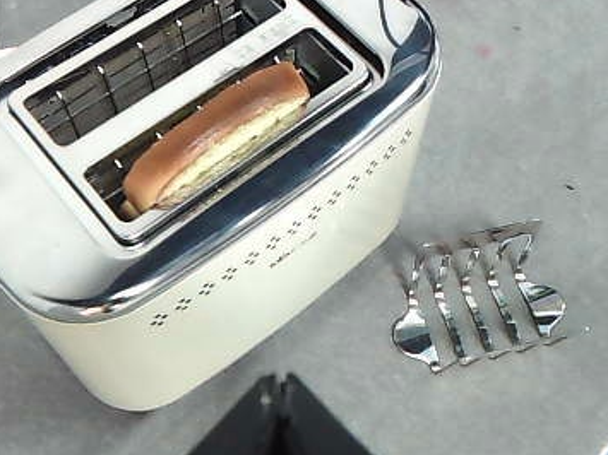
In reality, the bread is 2.9 cm wide.
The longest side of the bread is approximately 10.0 cm.
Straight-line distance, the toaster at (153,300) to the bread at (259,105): 10.2 cm.
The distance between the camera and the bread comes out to 35.8 cm.
